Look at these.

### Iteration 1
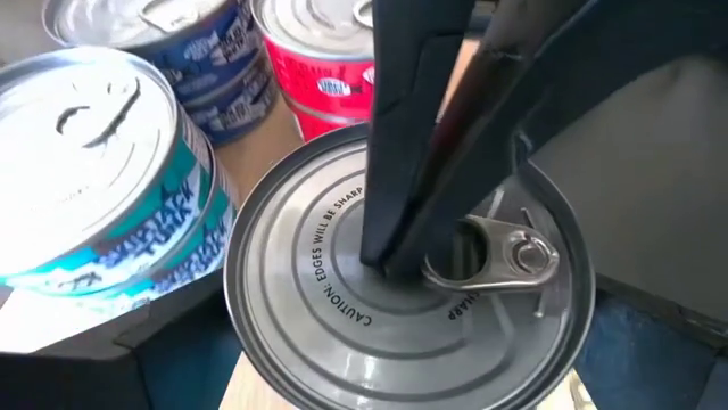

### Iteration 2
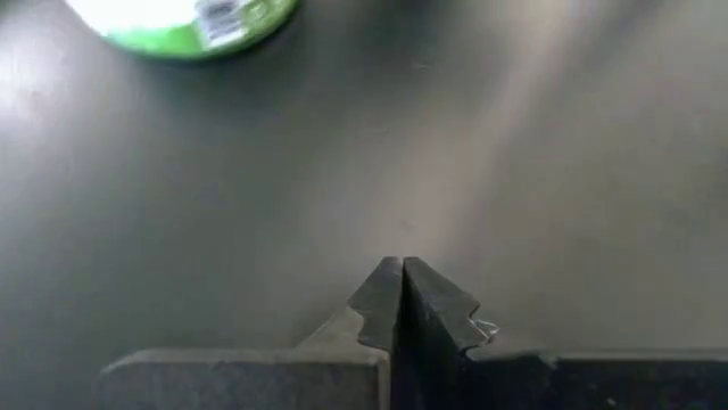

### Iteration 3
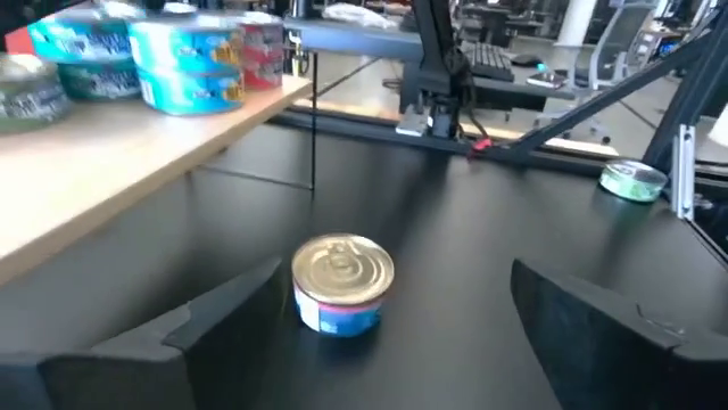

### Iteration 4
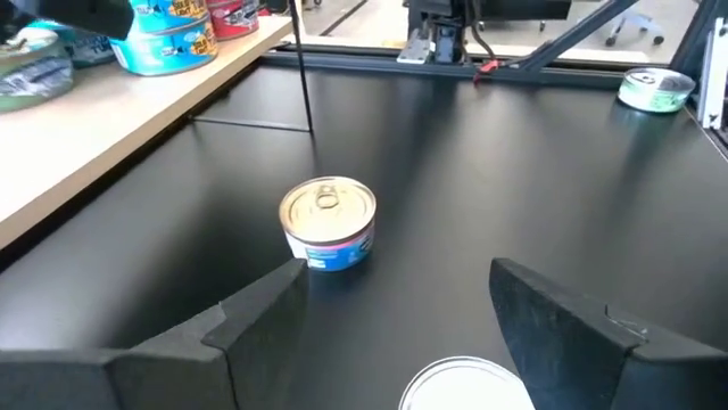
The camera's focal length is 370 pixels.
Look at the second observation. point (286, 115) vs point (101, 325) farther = point (286, 115)
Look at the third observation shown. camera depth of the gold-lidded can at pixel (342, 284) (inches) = 11.6
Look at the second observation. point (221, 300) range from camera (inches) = 4.1
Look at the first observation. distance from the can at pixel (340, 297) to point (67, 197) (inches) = 3.5
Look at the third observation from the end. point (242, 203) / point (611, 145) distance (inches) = 4.9
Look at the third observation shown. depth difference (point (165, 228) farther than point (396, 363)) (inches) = 4.7
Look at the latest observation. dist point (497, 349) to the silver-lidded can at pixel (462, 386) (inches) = 2.5
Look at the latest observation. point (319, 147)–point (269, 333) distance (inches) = 16.6
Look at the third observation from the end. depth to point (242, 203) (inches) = 4.4
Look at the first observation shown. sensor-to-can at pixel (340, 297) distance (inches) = 3.2
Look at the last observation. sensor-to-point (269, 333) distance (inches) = 2.9
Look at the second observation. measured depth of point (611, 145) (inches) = 5.0
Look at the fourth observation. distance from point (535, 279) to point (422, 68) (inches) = 24.1
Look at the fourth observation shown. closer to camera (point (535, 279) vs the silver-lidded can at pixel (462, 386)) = point (535, 279)
